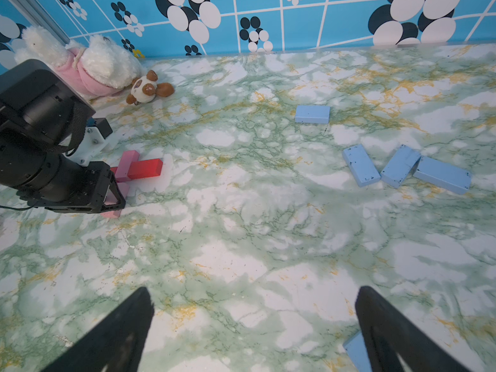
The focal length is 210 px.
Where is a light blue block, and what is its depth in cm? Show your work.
Location: (451, 178)
Edge pixels: (439, 186), (448, 163)
Apparent size = √((448 - 439)² + (186 - 163)²) = 25 px
Actual size ≈ 3.4 cm
Distance from the camera = focal length × actual size / apparent size = 210 × 3.4 / 25 = 28.6 cm
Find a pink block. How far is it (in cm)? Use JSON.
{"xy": [129, 155], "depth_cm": 43.2}
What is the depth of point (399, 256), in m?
0.272
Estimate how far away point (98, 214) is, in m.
0.391
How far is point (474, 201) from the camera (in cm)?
28.6
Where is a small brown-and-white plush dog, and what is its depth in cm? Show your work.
Location: (146, 89)
Edge pixels: (144, 76), (151, 100)
Apparent size = √((151 - 144)² + (100 - 76)²) = 25 px
Actual size ≈ 5.9 cm
Distance from the camera = focal length × actual size / apparent size = 210 × 5.9 / 25 = 49.6 cm
